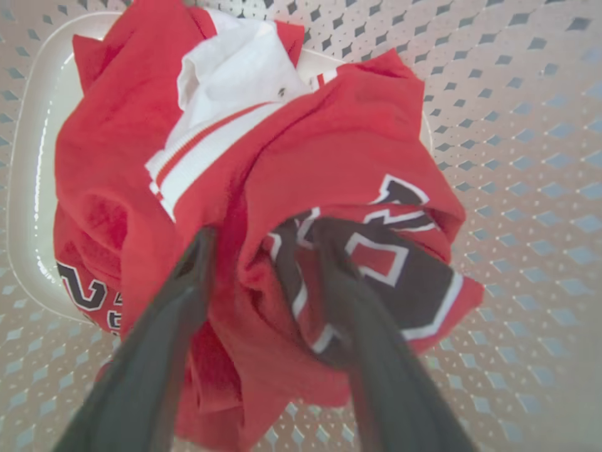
> Does the camera see point 494,433 from a shorter distance than point 153,37?
1: No
2: Yes
2
> Tell me how far into the scene point 108,97 sits, measured from the camera.
1: 9.0 cm
2: 26.3 cm
3: 15.4 cm
3
> What is the depth value of point 300,36?
1: 34.6 cm
2: 49.2 cm
3: 24.3 cm
4: 17.1 cm
4
> Can you tell if point 279,91 is more than 6.9 cm away from the camera?
1: No
2: Yes
2
> Which of point 322,64 and point 599,50 is at the front, depth-wise?
1: point 599,50
2: point 322,64
1
